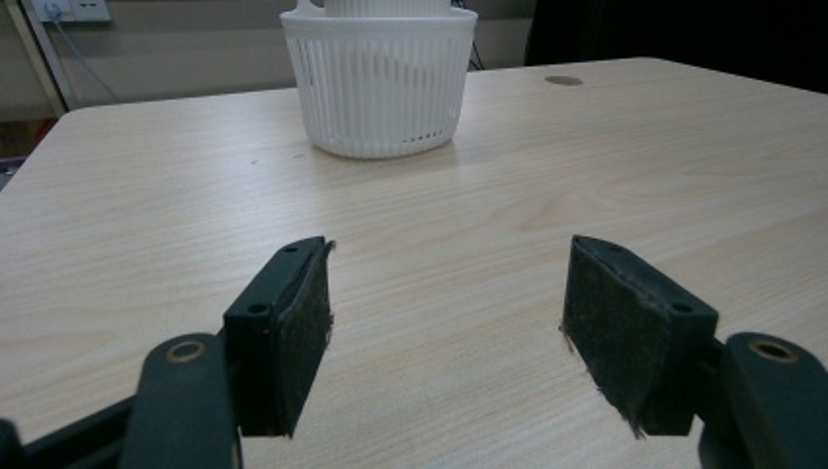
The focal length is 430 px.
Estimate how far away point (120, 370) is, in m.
0.158
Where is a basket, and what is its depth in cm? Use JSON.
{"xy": [379, 88], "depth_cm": 28.8}
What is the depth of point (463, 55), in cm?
31.5
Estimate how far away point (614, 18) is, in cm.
135.1
